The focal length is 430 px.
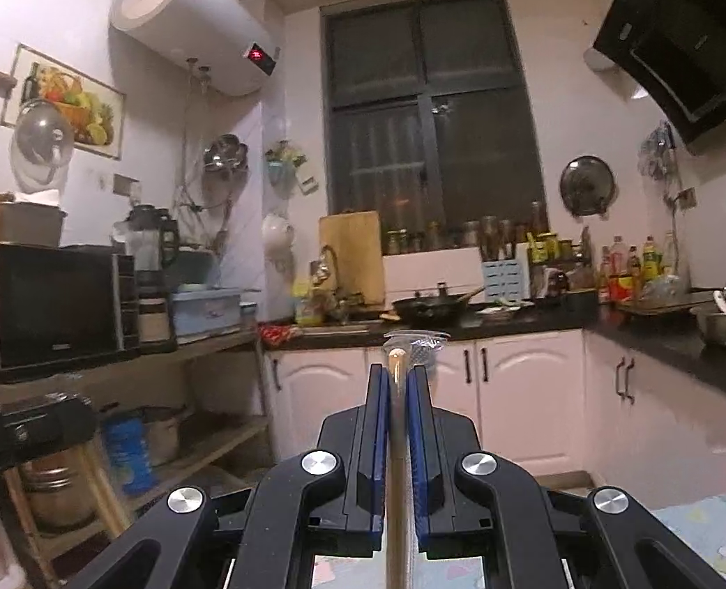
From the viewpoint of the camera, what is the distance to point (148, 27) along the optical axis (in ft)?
4.043

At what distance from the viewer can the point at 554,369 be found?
143.2 centimetres

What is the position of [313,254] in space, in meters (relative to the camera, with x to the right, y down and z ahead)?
(-0.261, -0.207, 2.239)

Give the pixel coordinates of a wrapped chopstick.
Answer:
(397, 513)

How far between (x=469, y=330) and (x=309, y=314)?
35.35 inches

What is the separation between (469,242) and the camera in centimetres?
209.1

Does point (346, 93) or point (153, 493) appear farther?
point (346, 93)

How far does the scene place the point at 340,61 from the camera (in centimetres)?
235.8

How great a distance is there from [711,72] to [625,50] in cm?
37.6

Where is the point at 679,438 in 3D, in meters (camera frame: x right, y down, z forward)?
(0.637, 0.308, 0.664)

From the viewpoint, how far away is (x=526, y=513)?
0.204ft

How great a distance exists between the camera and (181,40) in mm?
1379

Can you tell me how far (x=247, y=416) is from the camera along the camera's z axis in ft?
5.501

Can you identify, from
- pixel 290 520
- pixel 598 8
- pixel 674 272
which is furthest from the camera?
pixel 598 8

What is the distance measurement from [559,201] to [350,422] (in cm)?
212.0

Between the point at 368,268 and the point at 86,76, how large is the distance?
5.149 ft

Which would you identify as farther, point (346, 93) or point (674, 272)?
point (346, 93)

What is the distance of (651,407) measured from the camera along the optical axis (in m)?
0.822
